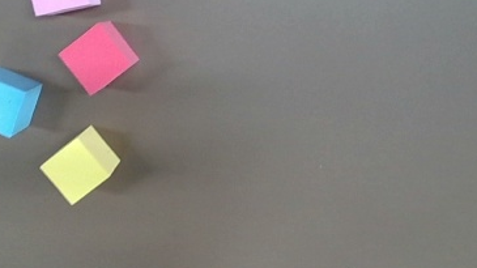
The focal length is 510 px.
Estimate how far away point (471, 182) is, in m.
0.648
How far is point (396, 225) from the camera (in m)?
0.662
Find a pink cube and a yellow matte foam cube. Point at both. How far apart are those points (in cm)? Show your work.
Pink cube: at (101, 55), depth ≈ 57.3 cm
Yellow matte foam cube: at (84, 162), depth ≈ 59.5 cm
Gap in the image plane ≈ 12.7 cm
Depth gap = 59.5 - 57.3 = 2.2 cm
Straight-line distance = √(gap in the image plane² + depth gap²) = √(12.7² + 2.2²) = 12.9 cm
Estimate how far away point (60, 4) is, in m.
0.564
